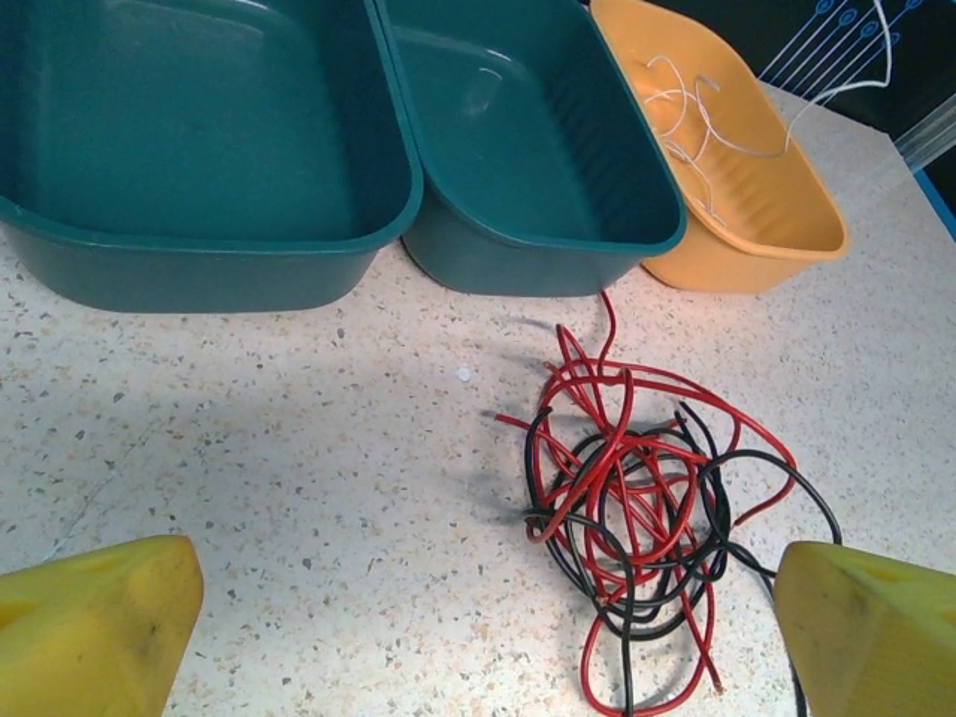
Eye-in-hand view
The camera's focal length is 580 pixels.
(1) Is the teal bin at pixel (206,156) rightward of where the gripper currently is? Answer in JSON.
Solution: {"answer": false}
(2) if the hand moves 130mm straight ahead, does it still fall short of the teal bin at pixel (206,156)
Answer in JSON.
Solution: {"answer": true}
